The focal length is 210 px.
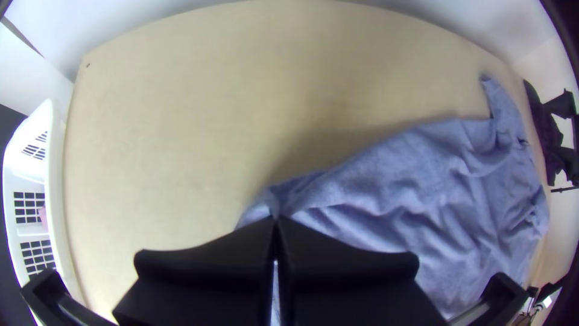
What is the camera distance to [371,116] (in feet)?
0.523

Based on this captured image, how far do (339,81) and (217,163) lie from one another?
0.122m

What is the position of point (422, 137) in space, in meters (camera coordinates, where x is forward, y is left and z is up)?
(0.153, -0.134, 0.027)

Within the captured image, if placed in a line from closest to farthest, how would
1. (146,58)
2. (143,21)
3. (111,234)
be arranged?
(111,234), (146,58), (143,21)

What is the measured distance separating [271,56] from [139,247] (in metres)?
0.201

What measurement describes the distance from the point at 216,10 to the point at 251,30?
5.5 centimetres

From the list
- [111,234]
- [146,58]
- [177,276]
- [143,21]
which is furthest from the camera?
[143,21]

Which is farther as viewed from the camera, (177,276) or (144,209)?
(144,209)

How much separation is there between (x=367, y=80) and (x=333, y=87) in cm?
3.6

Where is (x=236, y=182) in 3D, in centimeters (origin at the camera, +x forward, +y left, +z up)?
(15.0, 2.8, -1.1)

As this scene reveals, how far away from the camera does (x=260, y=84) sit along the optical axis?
0.159 m

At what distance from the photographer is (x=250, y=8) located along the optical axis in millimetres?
171

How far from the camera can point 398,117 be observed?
0.161 m

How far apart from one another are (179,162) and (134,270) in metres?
0.111

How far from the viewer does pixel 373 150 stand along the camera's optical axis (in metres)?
0.152

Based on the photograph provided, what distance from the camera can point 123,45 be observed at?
0.164 metres

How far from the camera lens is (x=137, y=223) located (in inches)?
5.64

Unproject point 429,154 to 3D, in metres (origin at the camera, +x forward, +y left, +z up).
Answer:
(0.149, -0.138, 0.011)

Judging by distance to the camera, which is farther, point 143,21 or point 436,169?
point 143,21

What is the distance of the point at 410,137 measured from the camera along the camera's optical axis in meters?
0.153

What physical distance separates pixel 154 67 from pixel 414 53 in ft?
0.910

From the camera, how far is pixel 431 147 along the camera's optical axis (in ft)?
0.493

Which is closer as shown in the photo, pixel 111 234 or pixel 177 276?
pixel 177 276
